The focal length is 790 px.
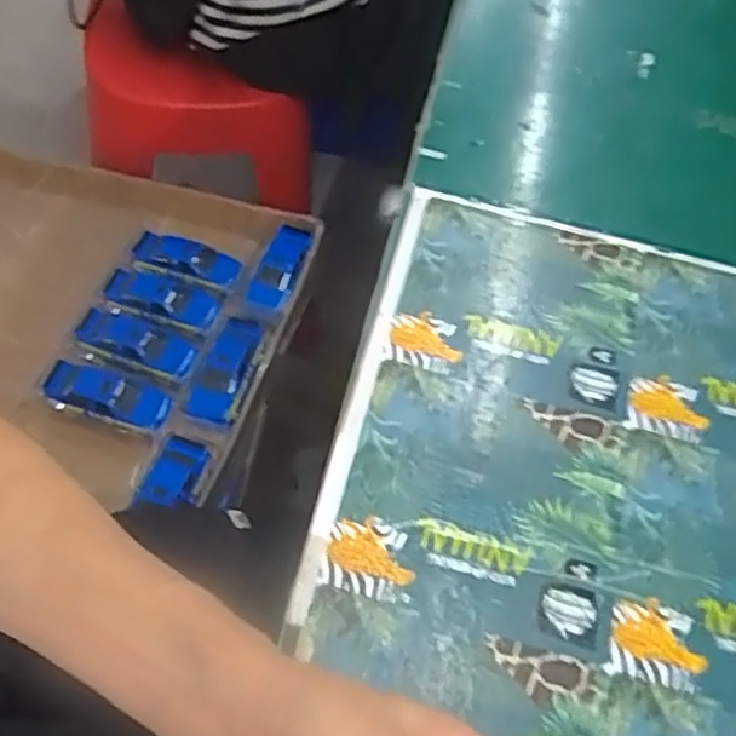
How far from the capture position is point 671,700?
14.73 inches

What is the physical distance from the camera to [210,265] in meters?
0.928

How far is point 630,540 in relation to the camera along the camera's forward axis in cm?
41.8

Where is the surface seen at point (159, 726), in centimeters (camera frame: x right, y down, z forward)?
(-8.6, 14.8, 31.2)

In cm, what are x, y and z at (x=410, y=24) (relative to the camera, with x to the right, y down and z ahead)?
(4.7, -39.2, 92.6)

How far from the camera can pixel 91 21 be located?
99.2 cm

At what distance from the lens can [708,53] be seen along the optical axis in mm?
705

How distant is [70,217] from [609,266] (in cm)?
68.5

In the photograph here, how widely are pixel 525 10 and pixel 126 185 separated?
0.536m

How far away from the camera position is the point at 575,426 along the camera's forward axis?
0.455 meters

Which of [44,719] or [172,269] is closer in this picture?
[44,719]

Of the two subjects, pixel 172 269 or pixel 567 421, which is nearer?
pixel 567 421

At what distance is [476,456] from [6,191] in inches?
31.39

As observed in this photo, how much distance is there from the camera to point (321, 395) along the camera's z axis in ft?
4.184

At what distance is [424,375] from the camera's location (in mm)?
461

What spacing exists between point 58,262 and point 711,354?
27.92 inches

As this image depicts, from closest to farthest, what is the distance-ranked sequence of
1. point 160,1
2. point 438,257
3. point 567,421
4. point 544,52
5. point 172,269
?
point 567,421, point 438,257, point 544,52, point 172,269, point 160,1

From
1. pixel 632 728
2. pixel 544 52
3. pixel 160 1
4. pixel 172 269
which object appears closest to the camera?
pixel 632 728

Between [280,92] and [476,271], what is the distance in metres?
0.598

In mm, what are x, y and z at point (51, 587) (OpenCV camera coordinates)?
(-140, 97, 337)

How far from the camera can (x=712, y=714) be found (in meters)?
0.374

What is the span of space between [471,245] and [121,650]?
336mm
